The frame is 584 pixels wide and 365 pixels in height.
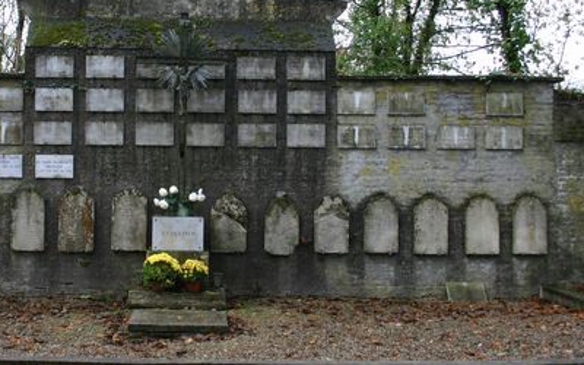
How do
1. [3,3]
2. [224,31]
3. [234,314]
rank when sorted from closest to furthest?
[234,314] < [224,31] < [3,3]

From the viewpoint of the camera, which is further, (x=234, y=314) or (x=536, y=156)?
(x=536, y=156)

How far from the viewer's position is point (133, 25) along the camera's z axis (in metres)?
12.1

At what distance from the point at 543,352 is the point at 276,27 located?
6.08m

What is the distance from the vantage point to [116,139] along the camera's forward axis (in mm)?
11754

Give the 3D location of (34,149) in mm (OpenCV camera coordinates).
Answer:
(-3660, -457, 11629)

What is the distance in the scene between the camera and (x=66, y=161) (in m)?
11.7

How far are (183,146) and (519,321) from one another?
4.84m

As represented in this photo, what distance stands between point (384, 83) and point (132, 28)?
12.4 feet

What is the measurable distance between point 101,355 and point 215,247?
3805mm

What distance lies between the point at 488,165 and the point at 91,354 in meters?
6.70

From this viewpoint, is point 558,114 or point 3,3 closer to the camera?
point 558,114

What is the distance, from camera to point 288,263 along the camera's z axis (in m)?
12.0

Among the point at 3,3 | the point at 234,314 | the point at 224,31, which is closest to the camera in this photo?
the point at 234,314

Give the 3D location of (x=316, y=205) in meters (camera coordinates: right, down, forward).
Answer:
(0.33, 0.32, 12.09)

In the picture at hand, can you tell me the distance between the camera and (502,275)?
12.5 meters

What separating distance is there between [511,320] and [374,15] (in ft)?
34.8

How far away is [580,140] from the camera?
41.5 ft

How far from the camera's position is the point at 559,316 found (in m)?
11.0

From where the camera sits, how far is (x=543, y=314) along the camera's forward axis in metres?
11.2

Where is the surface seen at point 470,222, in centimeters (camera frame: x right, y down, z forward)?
(251, 55, 1236)

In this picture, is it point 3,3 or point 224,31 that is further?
point 3,3

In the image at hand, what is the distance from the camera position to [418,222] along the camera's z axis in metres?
12.3
